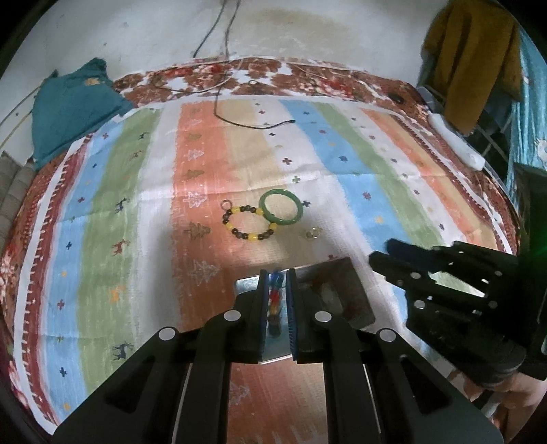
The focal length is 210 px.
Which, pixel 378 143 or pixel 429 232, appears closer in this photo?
pixel 429 232

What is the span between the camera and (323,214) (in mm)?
361

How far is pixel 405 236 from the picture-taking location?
0.365m

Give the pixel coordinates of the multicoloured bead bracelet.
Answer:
(274, 301)

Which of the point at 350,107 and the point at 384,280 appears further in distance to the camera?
the point at 350,107

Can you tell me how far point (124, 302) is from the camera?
8.62 inches

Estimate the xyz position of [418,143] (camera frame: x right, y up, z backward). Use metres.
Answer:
(0.563, 0.326, -0.650)

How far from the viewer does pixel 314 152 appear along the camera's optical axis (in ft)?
1.509

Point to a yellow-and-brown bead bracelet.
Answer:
(247, 222)

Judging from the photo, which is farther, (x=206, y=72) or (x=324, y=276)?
(x=206, y=72)

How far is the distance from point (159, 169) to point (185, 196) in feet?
0.340

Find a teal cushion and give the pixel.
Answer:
(70, 102)

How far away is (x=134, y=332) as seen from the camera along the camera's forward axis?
20.0 cm

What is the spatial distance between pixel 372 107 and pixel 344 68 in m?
0.316

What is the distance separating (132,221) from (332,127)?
22.06 inches

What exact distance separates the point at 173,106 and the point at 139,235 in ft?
1.516

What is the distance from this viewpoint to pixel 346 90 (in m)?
0.762

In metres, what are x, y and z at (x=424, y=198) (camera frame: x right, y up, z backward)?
(0.383, 0.071, -0.448)

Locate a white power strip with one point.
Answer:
[458,147]

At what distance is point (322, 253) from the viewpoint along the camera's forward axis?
1.045 ft

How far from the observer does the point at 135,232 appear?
0.928 feet

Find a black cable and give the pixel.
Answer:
[261,128]

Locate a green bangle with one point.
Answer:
[281,212]
